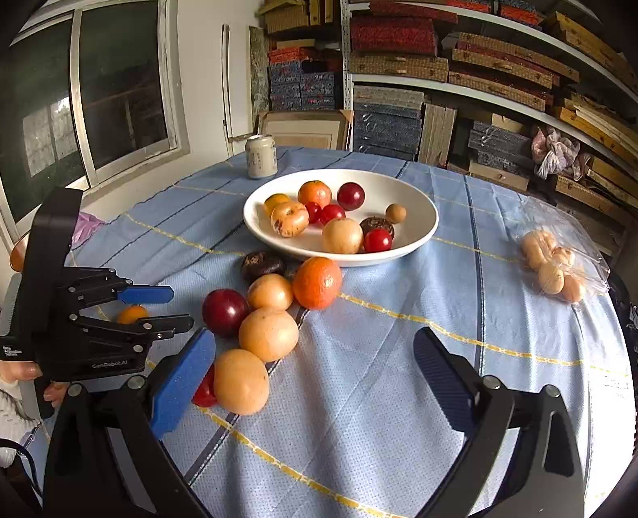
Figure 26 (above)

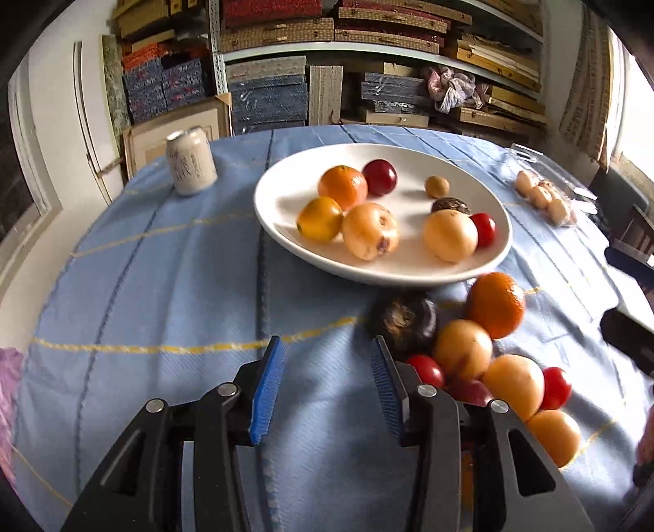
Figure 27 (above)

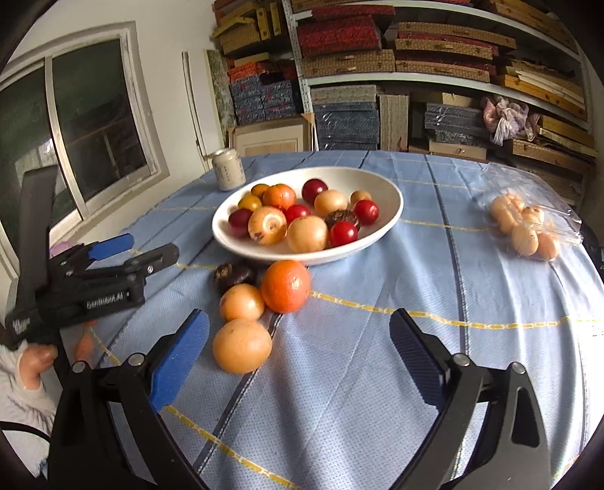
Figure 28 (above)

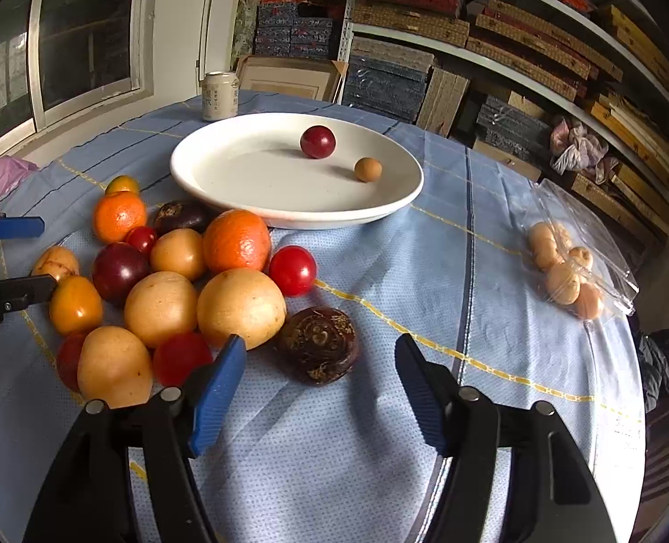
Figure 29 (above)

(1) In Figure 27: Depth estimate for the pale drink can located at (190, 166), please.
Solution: 27.3 cm
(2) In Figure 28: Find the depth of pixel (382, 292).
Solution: 20.3 cm
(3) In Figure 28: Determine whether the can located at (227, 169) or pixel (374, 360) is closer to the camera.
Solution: pixel (374, 360)
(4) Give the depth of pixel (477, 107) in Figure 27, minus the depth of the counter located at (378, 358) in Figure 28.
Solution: 77.2 cm
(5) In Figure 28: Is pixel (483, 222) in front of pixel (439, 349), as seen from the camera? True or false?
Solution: false
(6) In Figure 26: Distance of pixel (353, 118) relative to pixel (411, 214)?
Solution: 121.1 cm
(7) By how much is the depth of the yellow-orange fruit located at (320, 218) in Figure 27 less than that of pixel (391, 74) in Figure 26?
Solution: 81.5 cm
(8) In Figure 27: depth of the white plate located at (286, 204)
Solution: 24.7 cm
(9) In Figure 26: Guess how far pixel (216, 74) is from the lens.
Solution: 112.4 cm
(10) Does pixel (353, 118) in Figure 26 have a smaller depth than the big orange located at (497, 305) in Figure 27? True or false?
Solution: false
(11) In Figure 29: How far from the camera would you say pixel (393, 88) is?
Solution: 109.5 cm
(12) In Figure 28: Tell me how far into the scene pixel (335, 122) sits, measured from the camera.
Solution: 125.0 cm
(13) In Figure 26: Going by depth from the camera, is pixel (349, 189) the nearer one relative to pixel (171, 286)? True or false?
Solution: false
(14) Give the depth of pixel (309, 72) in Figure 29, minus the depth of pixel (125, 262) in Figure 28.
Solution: 97.1 cm
